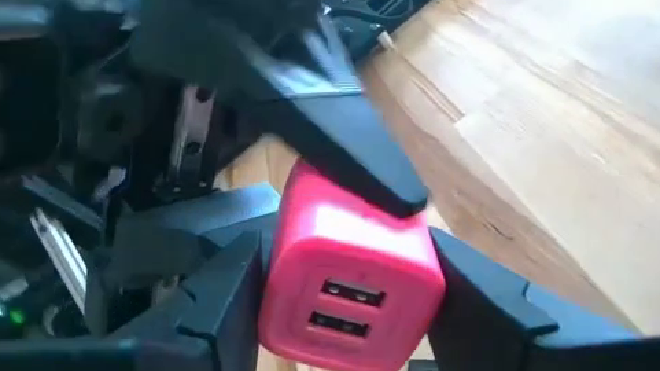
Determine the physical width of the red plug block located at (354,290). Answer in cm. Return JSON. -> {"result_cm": 3.3}
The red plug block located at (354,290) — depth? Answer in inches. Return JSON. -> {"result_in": 3.3}
